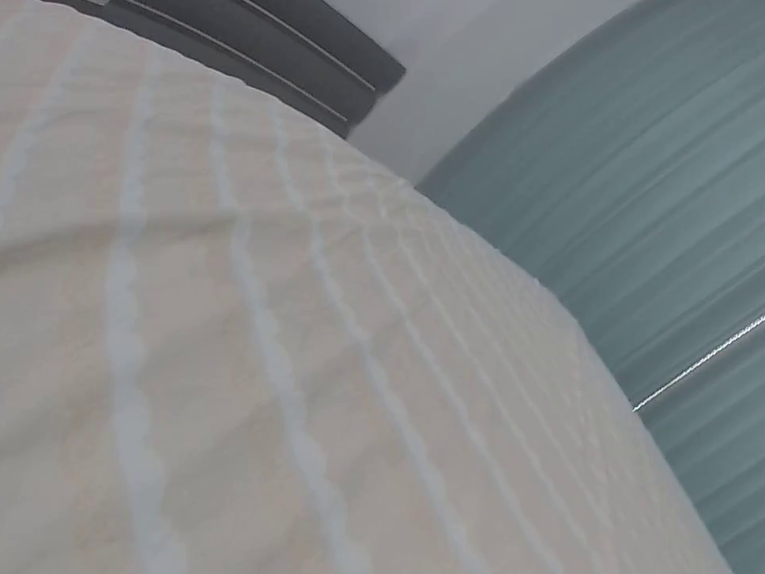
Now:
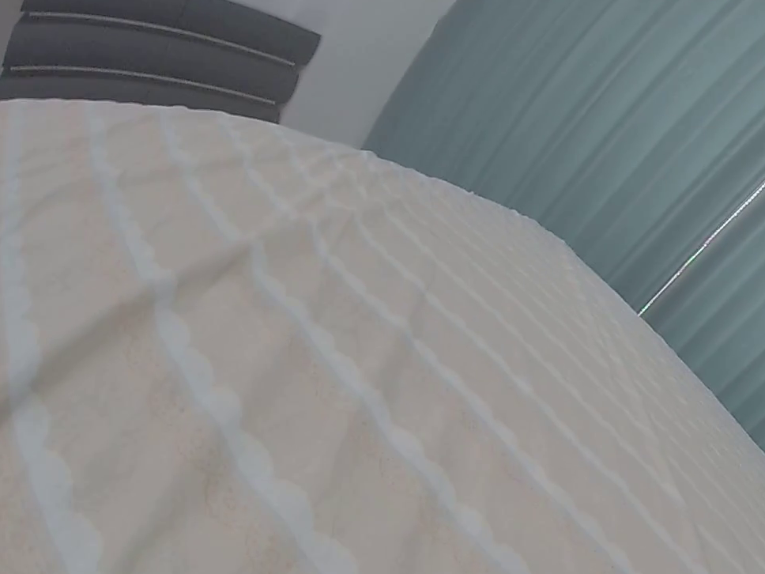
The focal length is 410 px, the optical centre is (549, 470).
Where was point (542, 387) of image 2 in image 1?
[499, 444]
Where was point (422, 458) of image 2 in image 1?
[320, 476]
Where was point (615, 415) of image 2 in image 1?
[574, 494]
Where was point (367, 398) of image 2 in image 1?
[286, 397]
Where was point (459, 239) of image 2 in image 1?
[466, 285]
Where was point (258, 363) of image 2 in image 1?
[185, 325]
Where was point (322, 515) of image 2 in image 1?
[175, 498]
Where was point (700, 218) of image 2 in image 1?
[713, 328]
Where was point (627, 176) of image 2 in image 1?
[653, 274]
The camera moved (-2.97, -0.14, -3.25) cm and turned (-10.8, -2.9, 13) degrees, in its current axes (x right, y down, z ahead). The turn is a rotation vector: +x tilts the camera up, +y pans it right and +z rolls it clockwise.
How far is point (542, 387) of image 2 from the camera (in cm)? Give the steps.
Same point in image 1: (499, 444)
Lens distortion: small
Corrected for the turn = (499, 444) rotated by (10.8, 2.9, -13) degrees = (505, 376)
Shift in x = 505 - 542 = -37 px
Pixels from centre = 505 - 549 = -44 px
Depth = (focal length × move right - pixels from centre × move ahead) / shift = (410 × (-2.97) - (-44) × (-3.25)) / (-37) = (-1217.7 - 143) / (-37) = -1360.7 / (-37) = 36.8 cm
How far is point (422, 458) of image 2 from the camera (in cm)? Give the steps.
Same point in image 1: (320, 476)
Lens distortion: too large to triangulate
Depth by eye ≈ 21.2 cm
